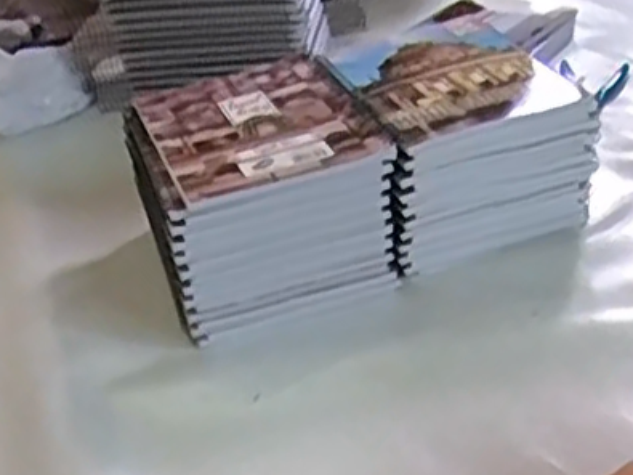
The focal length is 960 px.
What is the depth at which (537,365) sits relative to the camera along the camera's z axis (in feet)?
2.028

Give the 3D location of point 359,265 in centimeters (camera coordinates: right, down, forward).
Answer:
(3.1, 2.0, 69.4)

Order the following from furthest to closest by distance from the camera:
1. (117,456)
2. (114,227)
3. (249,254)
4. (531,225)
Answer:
(114,227) → (531,225) → (249,254) → (117,456)

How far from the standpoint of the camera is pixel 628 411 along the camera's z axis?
0.569 m

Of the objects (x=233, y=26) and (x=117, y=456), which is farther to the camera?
(x=233, y=26)

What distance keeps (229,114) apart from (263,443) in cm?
26.8

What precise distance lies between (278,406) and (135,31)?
0.540 meters

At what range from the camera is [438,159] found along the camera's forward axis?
2.199 feet

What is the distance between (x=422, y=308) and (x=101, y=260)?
10.56 inches

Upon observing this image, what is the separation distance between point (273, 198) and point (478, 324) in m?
0.167

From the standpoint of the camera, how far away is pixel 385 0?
56.29 inches

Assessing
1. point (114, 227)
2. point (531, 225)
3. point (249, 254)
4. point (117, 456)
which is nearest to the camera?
point (117, 456)

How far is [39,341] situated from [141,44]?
43.3 centimetres

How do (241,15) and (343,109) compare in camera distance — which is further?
(241,15)

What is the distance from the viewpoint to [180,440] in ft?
1.986

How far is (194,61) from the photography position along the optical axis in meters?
1.042

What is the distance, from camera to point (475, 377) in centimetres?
62.4

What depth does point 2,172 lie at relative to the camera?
3.212 feet

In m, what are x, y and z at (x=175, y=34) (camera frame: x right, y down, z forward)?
(-0.146, -0.211, 1.023)

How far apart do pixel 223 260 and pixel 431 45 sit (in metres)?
0.285

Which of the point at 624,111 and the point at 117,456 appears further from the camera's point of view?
the point at 624,111

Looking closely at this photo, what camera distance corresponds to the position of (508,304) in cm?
67.8

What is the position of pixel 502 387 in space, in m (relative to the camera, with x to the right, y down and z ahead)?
(0.120, 0.097, 0.611)
